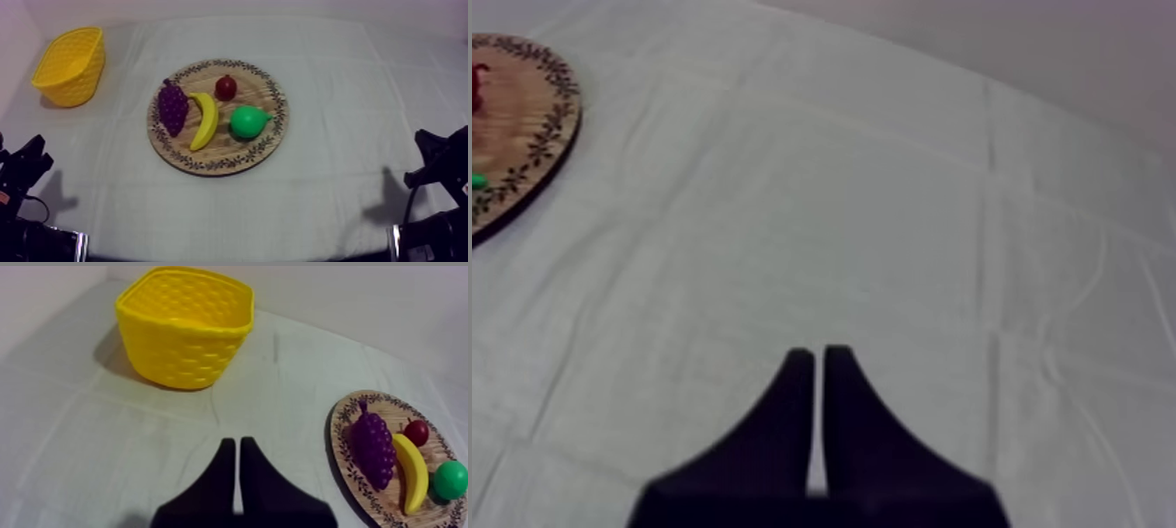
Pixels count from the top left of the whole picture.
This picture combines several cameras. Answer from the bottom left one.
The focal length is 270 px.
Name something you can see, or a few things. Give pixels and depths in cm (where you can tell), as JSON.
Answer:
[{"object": "banana", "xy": [412, 472], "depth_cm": 33.5}, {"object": "basket", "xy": [183, 324]}, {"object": "board", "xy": [343, 420], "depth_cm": 41.1}]

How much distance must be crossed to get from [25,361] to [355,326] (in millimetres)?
758

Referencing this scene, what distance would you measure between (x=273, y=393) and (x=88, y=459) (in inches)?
11.61

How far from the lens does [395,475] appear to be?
0.359 metres

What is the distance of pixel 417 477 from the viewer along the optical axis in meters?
0.320

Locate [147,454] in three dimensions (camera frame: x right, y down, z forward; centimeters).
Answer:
(-10.2, 6.6, 30.2)

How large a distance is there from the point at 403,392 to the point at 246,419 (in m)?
0.433

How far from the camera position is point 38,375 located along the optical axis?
34.1cm

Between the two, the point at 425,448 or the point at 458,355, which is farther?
the point at 458,355

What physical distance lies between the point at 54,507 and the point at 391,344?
2.713ft

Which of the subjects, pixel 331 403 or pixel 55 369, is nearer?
pixel 55 369

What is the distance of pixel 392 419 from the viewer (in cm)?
46.1

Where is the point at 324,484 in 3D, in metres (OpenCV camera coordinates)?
(0.118, 0.111, 0.327)

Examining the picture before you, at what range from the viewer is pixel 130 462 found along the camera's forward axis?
287 millimetres

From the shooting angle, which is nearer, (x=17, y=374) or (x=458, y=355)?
(x=17, y=374)

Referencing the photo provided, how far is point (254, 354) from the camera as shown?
511 millimetres

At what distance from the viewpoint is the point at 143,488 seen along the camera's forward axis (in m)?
0.269

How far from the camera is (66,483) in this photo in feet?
0.800
